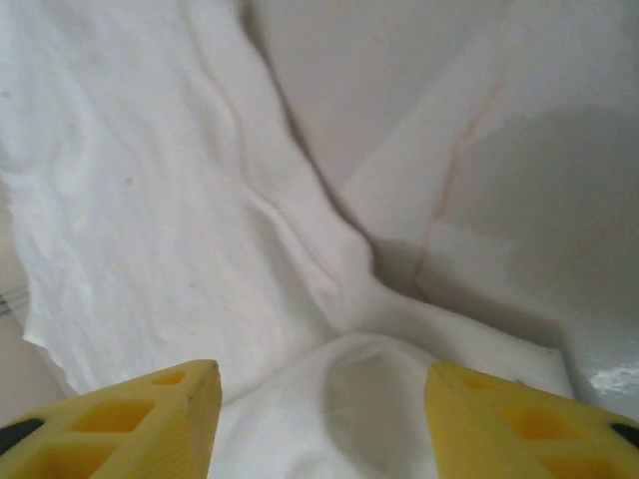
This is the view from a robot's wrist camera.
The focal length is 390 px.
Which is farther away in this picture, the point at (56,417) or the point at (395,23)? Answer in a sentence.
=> Out of the point at (56,417) and the point at (395,23), the one further from the camera is the point at (395,23).
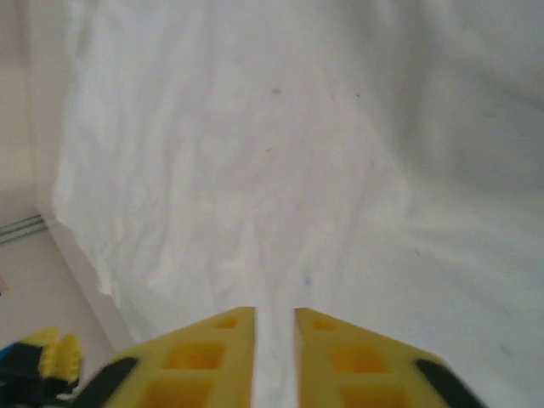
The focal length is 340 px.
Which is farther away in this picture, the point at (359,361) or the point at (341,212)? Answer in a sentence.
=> Out of the point at (359,361) and the point at (341,212), the one further from the camera is the point at (341,212).
